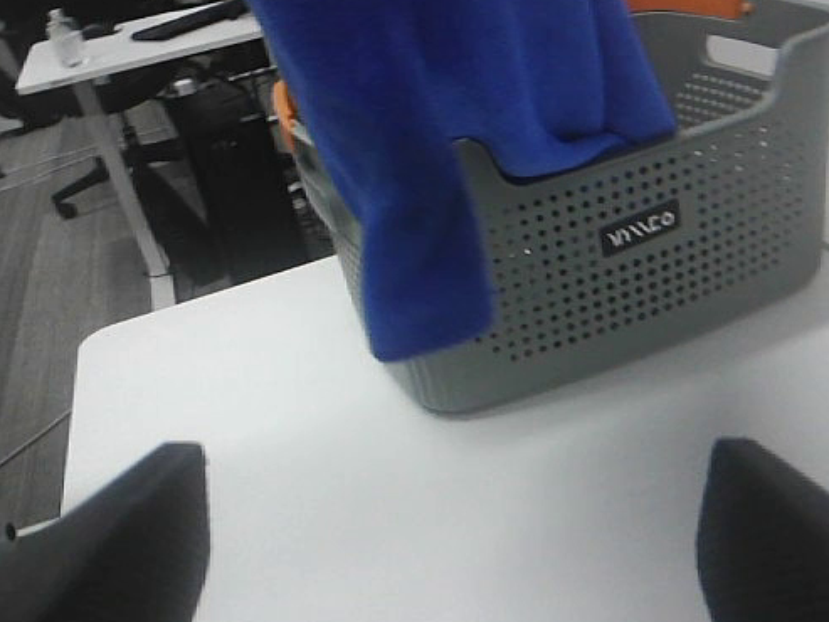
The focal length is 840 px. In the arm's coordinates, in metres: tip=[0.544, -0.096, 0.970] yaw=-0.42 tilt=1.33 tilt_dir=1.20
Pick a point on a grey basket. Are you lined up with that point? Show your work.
Grey basket: at (654, 295)
Spot straight below the gripper: below the picture
Gap right in the picture ~ 0.082 m
Gap up in the picture ~ 0.288 m
Picture right, in the arm's axes = (cos(yaw), sin(yaw)) = (cos(-0.42), sin(-0.42)) = (0.913, -0.408)
Picture up, in the arm's axes = (-sin(yaw), cos(yaw)) = (0.408, 0.913)
Move = gap right * picture right + gap up * picture up = 0.082 * (0.913, -0.408) + 0.288 * (0.408, 0.913) = (0.192, 0.229) m
Goal = tip + move = (0.544, -0.096) + (0.192, 0.229) = (0.736, 0.133) m
Distance to move = sqrt(0.192**2 + 0.229**2) = 0.299 m
Lined up (within 0.02 m)? 0.299 >= 0.02, so no
